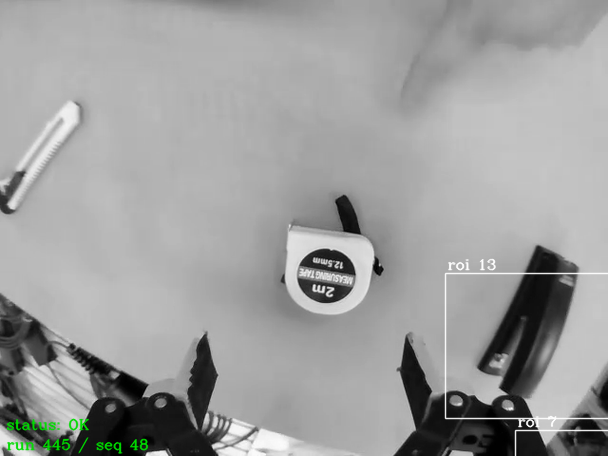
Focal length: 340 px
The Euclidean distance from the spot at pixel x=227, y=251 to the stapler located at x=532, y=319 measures 239 mm.
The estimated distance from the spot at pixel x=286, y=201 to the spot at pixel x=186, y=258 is 89 mm.
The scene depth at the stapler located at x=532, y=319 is 219 mm.
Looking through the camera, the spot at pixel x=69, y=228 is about 256 mm away.
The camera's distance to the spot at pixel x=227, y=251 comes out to 252 mm.
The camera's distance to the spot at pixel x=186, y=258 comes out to 255 mm.
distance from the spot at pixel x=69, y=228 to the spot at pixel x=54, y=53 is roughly 163 mm
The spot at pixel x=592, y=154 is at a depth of 215 mm.
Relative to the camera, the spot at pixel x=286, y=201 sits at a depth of 241 mm.
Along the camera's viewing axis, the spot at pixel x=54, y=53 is 220 mm out.
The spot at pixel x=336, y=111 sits 225 mm from the camera.
